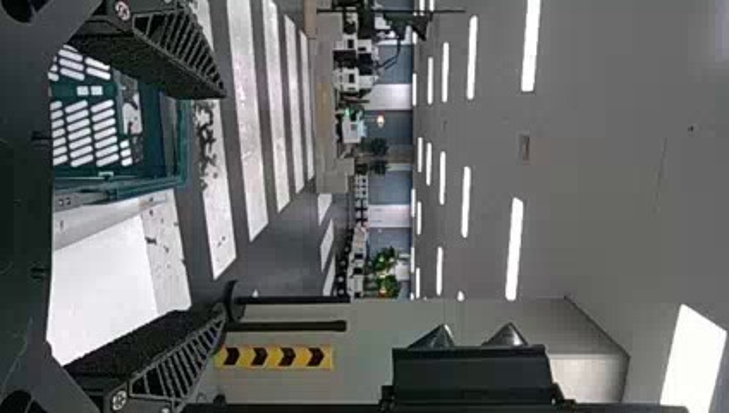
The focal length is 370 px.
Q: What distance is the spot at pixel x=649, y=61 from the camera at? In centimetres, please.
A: 214.3
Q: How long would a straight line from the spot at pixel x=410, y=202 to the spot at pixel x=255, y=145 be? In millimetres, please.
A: 10264
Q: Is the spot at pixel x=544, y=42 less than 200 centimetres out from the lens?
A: nope
